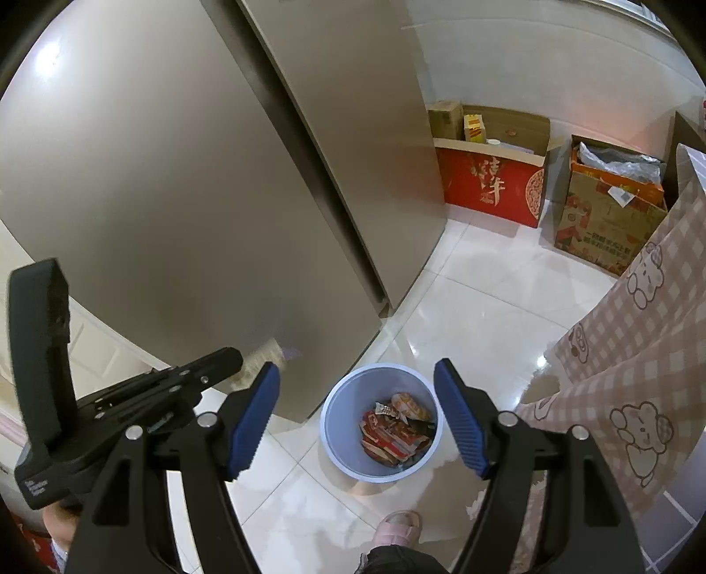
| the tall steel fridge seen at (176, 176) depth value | 285 millimetres |
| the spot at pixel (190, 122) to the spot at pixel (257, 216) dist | 195 millimetres |
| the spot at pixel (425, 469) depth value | 602 millimetres |
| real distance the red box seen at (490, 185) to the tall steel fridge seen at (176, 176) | 1005 millimetres |
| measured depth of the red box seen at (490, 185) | 887 millimetres |
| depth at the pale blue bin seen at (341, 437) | 558 millimetres |
